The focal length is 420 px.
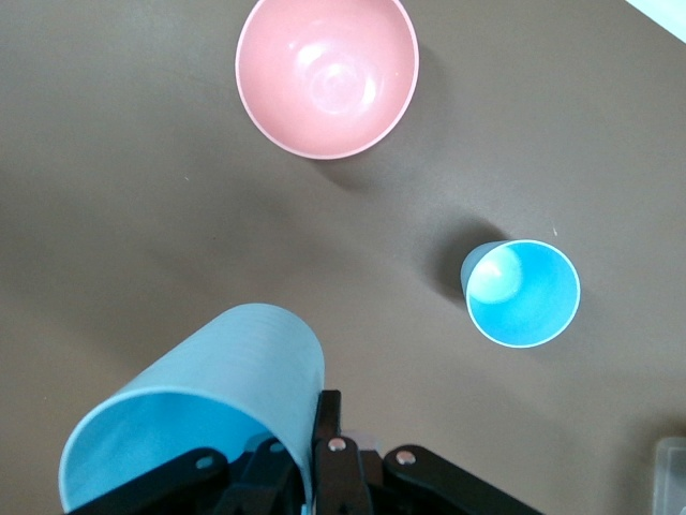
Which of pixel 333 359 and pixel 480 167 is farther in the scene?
pixel 333 359

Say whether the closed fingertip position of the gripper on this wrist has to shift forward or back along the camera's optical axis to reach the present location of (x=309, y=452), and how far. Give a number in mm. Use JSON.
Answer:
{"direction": "back", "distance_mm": 43}

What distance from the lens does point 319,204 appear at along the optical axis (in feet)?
1.216

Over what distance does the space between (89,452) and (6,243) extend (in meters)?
0.380

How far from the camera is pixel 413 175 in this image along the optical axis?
36.0 centimetres

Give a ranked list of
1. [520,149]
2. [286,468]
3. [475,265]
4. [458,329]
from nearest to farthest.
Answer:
[286,468], [475,265], [520,149], [458,329]

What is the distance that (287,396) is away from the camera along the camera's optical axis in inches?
4.93

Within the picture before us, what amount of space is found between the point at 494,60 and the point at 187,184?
0.287 m

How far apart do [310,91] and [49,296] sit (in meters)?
0.324

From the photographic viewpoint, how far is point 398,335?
380 millimetres

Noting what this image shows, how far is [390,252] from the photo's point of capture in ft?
1.216

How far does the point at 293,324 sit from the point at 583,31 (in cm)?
34.0

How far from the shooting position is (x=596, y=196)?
347 mm

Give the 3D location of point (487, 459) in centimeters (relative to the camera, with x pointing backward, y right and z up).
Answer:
(-38.9, 13.4, -18.9)

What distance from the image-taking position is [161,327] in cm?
40.1

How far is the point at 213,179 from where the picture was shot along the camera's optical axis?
0.376m

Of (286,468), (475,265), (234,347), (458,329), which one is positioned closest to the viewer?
(286,468)

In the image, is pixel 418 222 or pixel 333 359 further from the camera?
pixel 333 359

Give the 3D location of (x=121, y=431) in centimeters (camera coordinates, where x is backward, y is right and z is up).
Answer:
(-14.4, -7.8, -6.0)

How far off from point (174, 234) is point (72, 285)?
120 millimetres

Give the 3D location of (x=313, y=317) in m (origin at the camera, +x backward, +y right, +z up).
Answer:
(-0.385, -0.030, -0.054)

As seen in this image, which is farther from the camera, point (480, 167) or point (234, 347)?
point (480, 167)

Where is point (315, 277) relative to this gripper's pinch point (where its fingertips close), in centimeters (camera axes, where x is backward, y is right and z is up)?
(-21.6, -1.6, 4.3)

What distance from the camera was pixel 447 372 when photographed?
0.381 metres

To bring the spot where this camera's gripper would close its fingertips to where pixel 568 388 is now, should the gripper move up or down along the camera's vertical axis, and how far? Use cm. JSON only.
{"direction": "down", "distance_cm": 5.8}

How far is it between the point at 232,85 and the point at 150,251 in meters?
0.171

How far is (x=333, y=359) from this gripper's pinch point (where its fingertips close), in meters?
0.228
